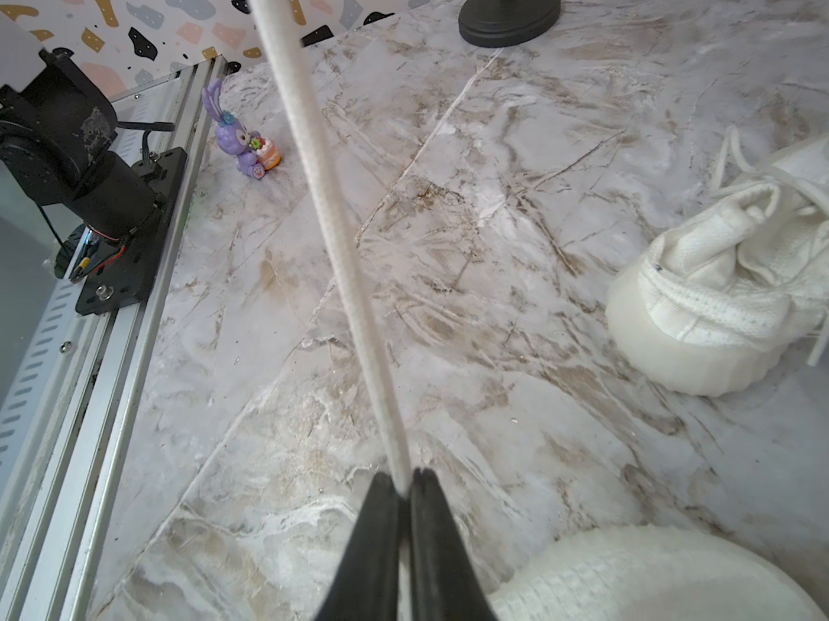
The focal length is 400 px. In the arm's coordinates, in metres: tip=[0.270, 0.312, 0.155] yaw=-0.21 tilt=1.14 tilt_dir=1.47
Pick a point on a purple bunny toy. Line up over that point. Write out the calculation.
Purple bunny toy: at (247, 145)
Spot straight below the gripper: (408, 490)
Offset right in the image ≈ -0.188 m
Offset up in the image ≈ 0.313 m
Image right, in the arm's axes = (cos(yaw), sin(yaw)) = (cos(-0.21), sin(-0.21)) = (0.978, -0.208)
Image up, in the arm's axes = (-sin(yaw), cos(yaw)) = (0.208, 0.978)
Move = offset right × image right + offset up × image up = -0.188 × (0.978, -0.208) + 0.313 × (0.208, 0.978) = (-0.119, 0.345) m
Target = tip + move = (0.270, 0.312) + (-0.119, 0.345) = (0.151, 0.657) m
Distance to move = √((-0.119)² + 0.345²) = 0.365 m
Lined up before moving (within 0.02 m)? 0.365 ≥ 0.02, so no
